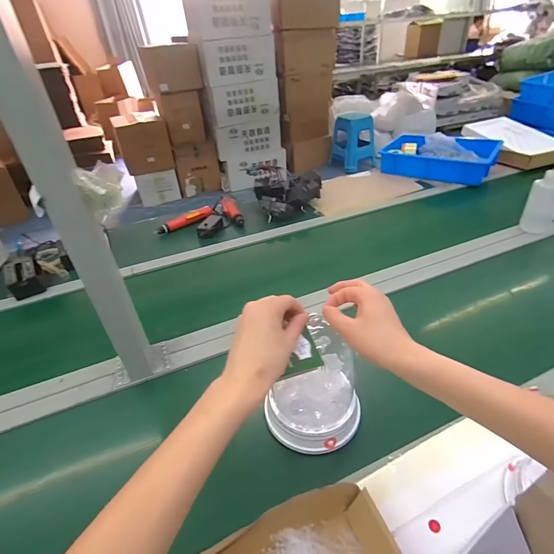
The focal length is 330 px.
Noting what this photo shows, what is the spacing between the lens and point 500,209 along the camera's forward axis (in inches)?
53.89

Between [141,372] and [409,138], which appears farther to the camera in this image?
[409,138]

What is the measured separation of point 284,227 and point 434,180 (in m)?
0.648

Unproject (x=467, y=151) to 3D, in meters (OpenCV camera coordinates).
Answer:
(0.773, -0.509, 1.353)

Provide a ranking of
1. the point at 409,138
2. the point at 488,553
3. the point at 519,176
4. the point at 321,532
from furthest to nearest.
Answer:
1. the point at 409,138
2. the point at 519,176
3. the point at 321,532
4. the point at 488,553

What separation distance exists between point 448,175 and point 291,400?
117.1 centimetres

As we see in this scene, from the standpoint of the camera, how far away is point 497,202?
53.73 inches

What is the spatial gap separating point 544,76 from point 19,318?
2.435 m

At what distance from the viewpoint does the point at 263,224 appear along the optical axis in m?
1.142

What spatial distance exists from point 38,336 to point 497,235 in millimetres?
1526

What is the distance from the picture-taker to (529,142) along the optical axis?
1.514 meters

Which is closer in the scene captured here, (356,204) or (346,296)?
(346,296)

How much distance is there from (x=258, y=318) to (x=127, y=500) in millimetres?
195

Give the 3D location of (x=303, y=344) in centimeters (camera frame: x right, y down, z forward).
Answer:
(3.3, 8.5, 41.7)

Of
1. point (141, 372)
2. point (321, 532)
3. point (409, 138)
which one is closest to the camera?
point (321, 532)

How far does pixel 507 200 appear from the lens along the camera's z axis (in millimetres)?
1357

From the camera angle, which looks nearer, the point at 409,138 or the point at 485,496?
the point at 485,496

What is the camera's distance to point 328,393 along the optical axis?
530mm

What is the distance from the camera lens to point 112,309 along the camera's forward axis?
53.7 centimetres

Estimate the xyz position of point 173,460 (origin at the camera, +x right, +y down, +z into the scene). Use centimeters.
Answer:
(-8.4, 14.9, 27.1)

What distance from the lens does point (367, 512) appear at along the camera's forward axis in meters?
0.381

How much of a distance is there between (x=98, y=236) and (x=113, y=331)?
159 mm

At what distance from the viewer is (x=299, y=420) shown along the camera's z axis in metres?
0.507
